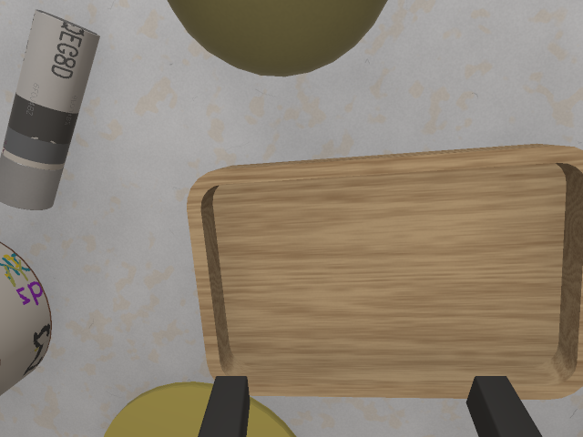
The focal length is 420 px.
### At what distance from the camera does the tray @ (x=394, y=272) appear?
About 0.161 m

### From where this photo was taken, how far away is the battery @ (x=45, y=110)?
About 0.150 m

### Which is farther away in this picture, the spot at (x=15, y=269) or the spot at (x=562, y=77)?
The spot at (x=15, y=269)

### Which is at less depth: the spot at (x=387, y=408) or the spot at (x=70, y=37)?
The spot at (x=70, y=37)

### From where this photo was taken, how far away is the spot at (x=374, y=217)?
About 0.158 m

